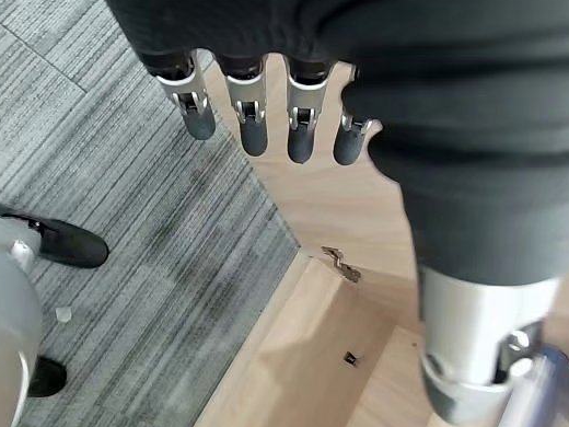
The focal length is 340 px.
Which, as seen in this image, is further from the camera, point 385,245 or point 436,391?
point 385,245

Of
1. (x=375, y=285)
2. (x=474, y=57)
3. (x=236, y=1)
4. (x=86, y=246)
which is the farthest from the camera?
(x=375, y=285)

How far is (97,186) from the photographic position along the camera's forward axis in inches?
22.71

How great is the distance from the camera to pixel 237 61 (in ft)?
0.43

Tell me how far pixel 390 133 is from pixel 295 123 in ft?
0.42

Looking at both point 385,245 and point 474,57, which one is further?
point 385,245

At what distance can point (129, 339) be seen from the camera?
0.60 metres

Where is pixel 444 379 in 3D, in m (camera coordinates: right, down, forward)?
(0.036, 0.037, 0.076)

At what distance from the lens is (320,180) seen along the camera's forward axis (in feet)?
1.80

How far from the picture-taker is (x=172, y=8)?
7.7 cm

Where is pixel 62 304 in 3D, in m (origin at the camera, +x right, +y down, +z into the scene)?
(-0.364, 0.150, 0.549)

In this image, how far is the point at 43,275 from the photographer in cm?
53.5

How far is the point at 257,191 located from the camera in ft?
2.41

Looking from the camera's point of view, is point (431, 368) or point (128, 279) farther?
point (128, 279)

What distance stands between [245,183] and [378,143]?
2.158 feet

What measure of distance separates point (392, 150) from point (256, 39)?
3.9 centimetres

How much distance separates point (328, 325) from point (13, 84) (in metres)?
0.71

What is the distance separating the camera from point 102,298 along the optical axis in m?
0.58

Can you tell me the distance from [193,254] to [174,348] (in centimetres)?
18.6

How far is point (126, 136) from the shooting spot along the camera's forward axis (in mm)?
599

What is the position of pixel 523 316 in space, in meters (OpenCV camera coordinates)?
(0.043, 0.019, 0.062)

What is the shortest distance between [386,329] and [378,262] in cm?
31.9

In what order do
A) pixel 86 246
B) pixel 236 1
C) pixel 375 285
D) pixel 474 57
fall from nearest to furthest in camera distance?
pixel 474 57 < pixel 236 1 < pixel 86 246 < pixel 375 285
